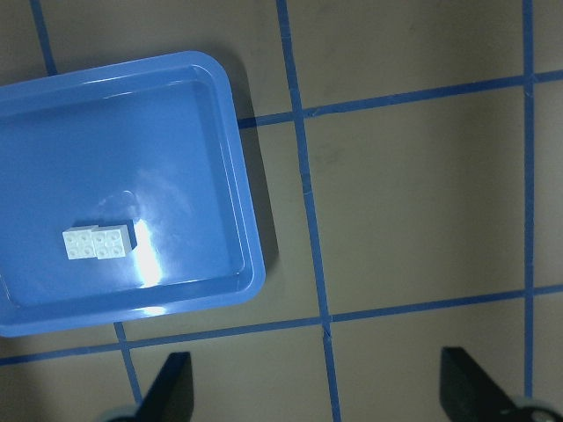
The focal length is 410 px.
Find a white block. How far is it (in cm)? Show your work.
Pixel: (112, 243)
Edge pixels: (109, 226), (113, 258)
Span in pixels = √((113 - 109)² + (258 - 226)²) = 32 px
Actual span ≈ 3.5 cm
Distance from the camera = focal length × actual span / span in pixels = 410 × 3.5 / 32 = 44.8 cm
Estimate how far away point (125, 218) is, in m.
0.46
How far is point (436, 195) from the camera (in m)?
0.45
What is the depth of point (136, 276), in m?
0.47
